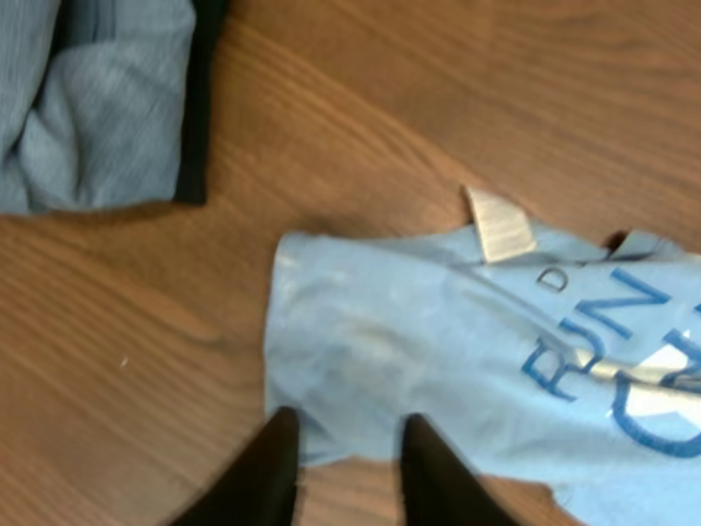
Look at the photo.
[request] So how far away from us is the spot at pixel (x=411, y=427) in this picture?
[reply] 9.0 cm
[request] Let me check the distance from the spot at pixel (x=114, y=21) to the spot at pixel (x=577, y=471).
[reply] 31.5 cm
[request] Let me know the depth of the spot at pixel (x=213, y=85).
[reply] 28.3 cm
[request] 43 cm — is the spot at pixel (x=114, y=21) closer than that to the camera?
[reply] yes
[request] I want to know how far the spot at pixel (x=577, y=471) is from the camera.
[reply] 25.5 cm
